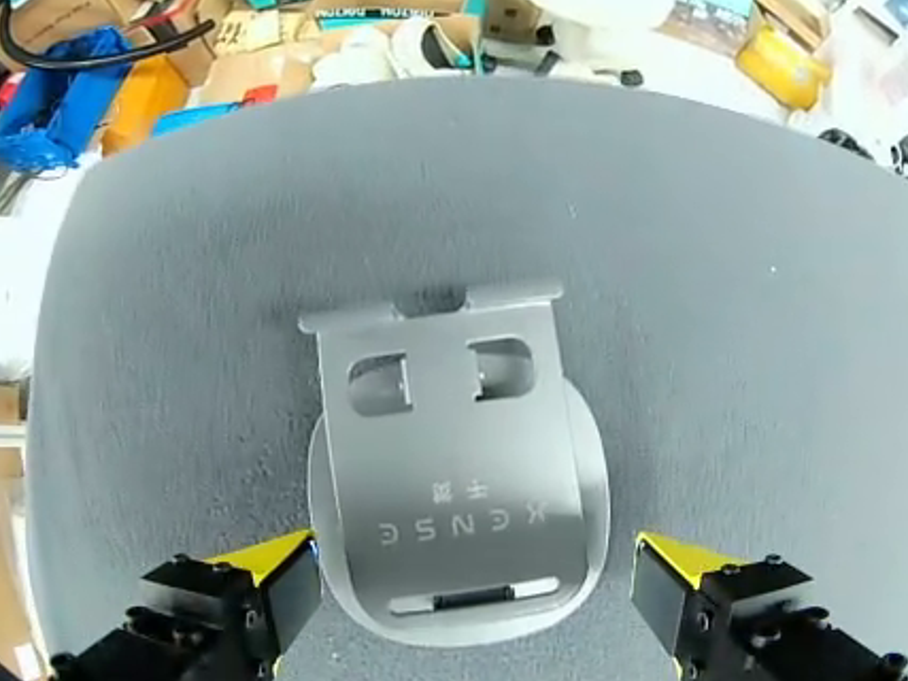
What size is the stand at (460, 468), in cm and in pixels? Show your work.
Actual size ≈ 8.4 cm
Endpoints: (308, 496), (601, 444)
Size in the image = sqrt((601 - 308)^2 + (496 - 444)^2) = 298 px
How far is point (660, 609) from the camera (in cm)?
8.4
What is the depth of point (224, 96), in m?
0.841
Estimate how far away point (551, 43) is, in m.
0.911
